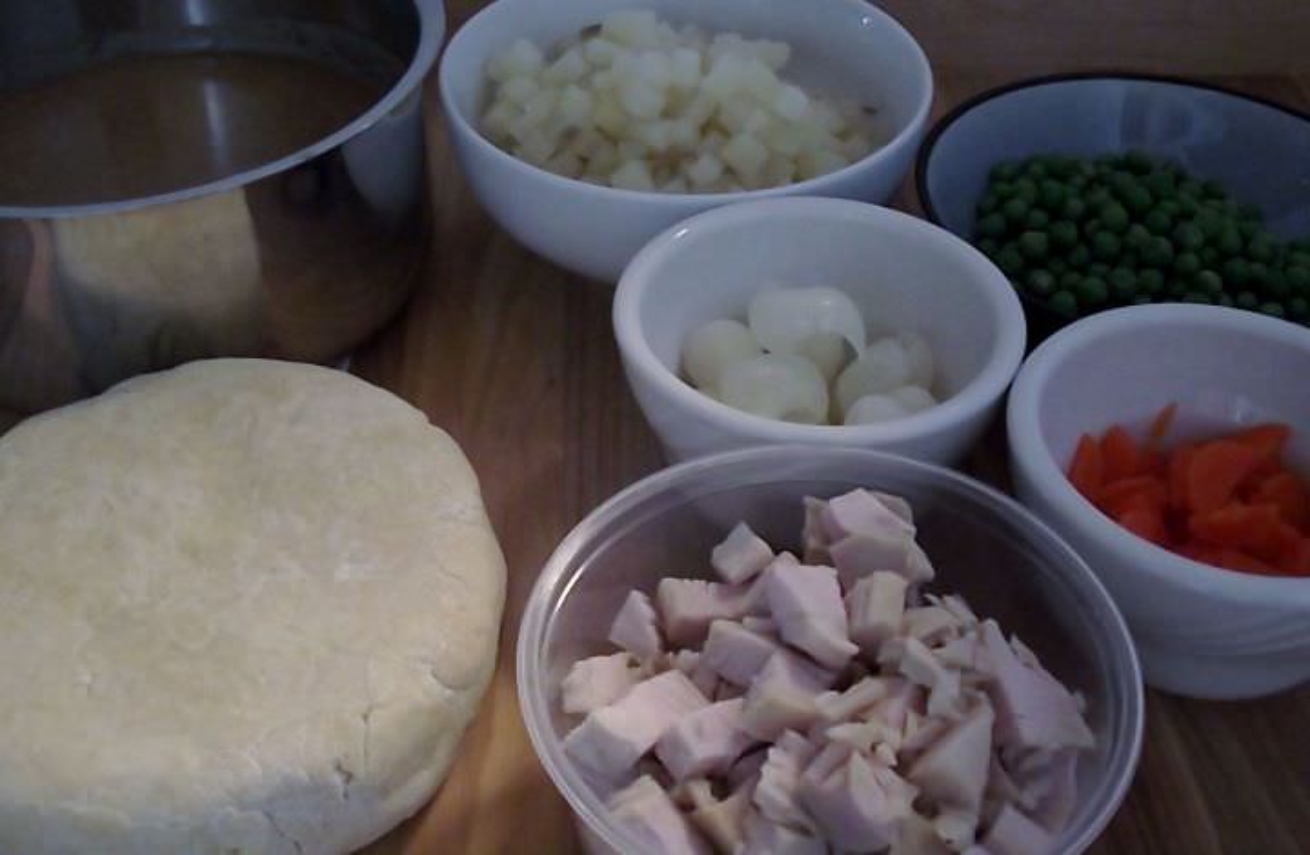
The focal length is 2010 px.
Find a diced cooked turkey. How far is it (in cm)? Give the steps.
Pixel: (632, 724)
Edges: (574, 761), (692, 684)
Apparent size = √((692 − 574)² + (761 − 684)²) = 141 px
True size ≈ 2.9 cm
Depth = focal length × true size ÷ apparent size = 2010 × 2.9 ÷ 141 = 41.3 cm
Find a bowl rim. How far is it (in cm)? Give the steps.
Pixel: (825, 433)
Edges: (614, 299), (1021, 350)
Apparent size = √((1021 − 614)² + (350 − 299)²) = 410 px
True size ≈ 9.8 cm
Depth = focal length × true size ÷ apparent size = 2010 × 9.8 ÷ 410 = 48.0 cm
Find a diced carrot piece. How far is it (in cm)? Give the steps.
Pixel: (1236, 524)
Edges: (1189, 528), (1278, 521)
Apparent size = √((1278 − 1189)² + (528 − 521)²) = 89 px
True size ≈ 2.1 cm
Depth = focal length × true size ÷ apparent size = 2010 × 2.1 ÷ 89 = 47.4 cm
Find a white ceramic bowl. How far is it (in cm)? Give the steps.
Pixel: (817, 257)
Edges: (614, 308), (1021, 326)
Apparent size = √((1021 − 614)² + (326 − 308)²) = 407 px
True size ≈ 10.3 cm
Depth = focal length × true size ÷ apparent size = 2010 × 10.3 ÷ 407 = 50.9 cm
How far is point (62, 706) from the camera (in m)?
0.42
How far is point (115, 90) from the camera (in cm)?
56.1
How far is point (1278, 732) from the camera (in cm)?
47.1
